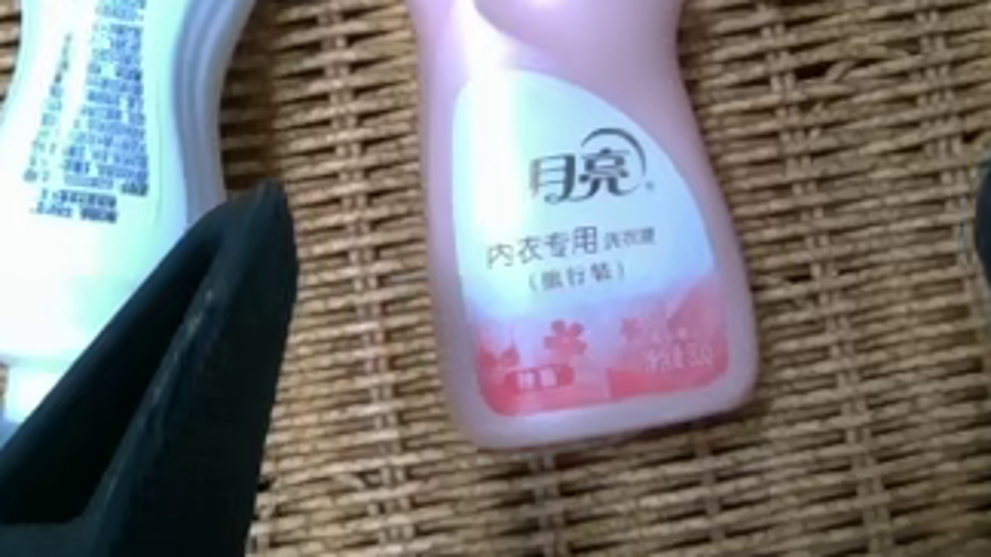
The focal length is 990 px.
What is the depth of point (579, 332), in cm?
16.5
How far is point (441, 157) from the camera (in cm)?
17.1
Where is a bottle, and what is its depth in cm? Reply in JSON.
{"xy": [591, 298], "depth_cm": 16.6}
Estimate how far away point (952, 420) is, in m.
0.191
